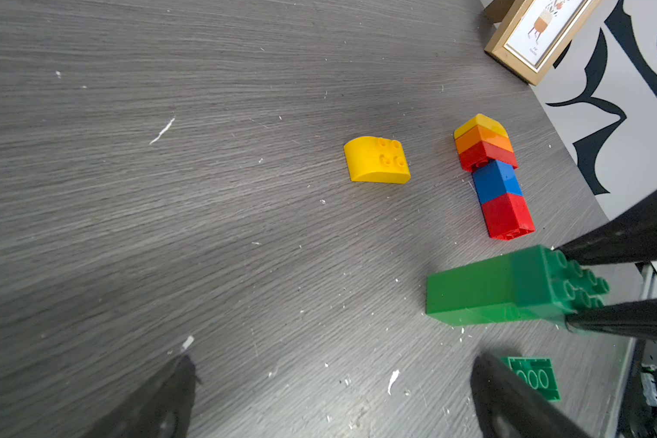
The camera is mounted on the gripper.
The separation between the fingertips and the loose yellow dome brick @ (376,159) measures 17.2 cm.
